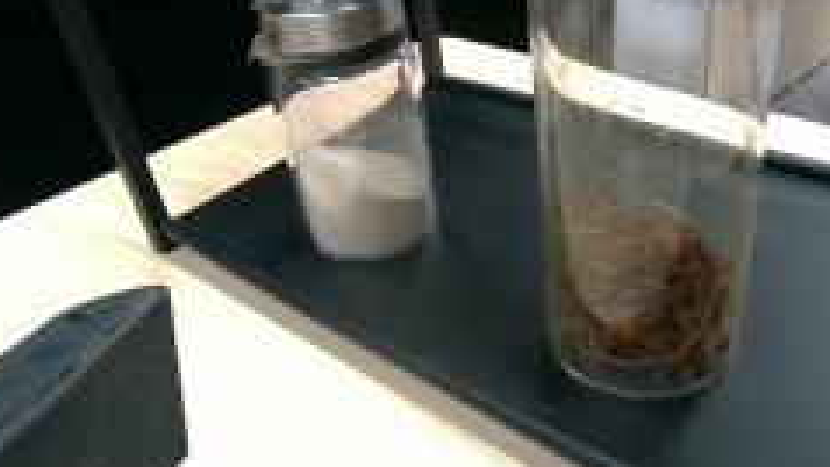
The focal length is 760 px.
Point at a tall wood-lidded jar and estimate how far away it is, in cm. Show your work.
Location: (643, 158)
Edge pixels: (535, 121), (761, 121)
Span in pixels = 761 − 535 = 226 px
Actual span ≈ 6.0 cm
Distance from the camera = focal length × actual span ÷ span in pixels = 760 × 6.0 ÷ 226 = 20.2 cm
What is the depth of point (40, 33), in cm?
79.4
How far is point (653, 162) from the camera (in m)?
0.197
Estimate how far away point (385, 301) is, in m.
0.301
